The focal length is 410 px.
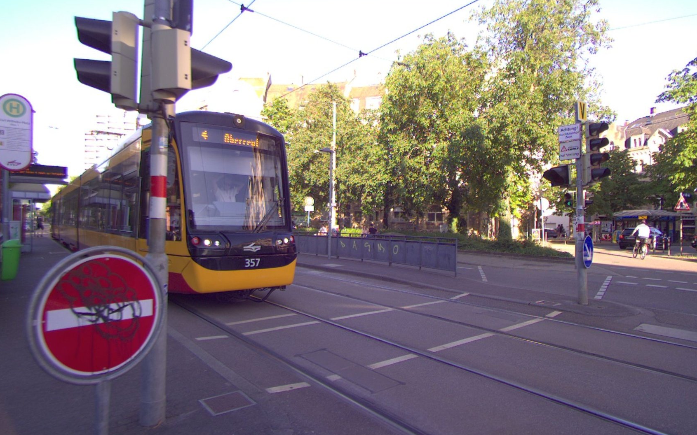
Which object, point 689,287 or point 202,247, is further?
point 689,287

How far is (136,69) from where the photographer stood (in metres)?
2.73

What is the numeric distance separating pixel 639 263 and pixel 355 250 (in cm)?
1140

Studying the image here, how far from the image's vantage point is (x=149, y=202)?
2894 millimetres

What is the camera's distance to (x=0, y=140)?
757 centimetres

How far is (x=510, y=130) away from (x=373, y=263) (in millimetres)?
7531

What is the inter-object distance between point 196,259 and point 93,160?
29.0ft

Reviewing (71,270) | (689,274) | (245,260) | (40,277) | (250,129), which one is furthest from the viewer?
(689,274)

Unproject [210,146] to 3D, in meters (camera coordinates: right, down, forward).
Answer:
(-2.41, -1.19, 7.17)

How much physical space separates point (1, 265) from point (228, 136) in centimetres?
469

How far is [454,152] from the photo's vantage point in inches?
771

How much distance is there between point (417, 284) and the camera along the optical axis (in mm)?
9336

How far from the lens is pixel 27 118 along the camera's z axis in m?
7.79

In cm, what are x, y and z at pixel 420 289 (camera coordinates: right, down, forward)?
(159, 151, 885)

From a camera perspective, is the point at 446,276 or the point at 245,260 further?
the point at 446,276

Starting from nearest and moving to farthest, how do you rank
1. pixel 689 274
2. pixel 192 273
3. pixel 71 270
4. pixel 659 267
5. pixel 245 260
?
pixel 192 273 → pixel 245 260 → pixel 71 270 → pixel 689 274 → pixel 659 267

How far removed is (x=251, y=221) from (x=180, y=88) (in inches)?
174

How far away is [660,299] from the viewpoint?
7.97 meters

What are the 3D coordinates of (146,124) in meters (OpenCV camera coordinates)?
(-1.30, -0.57, 2.63)

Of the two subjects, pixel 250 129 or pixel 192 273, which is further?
pixel 250 129

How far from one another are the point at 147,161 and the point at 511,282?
8857 millimetres

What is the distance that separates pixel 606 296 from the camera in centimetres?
791

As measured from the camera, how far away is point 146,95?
248cm
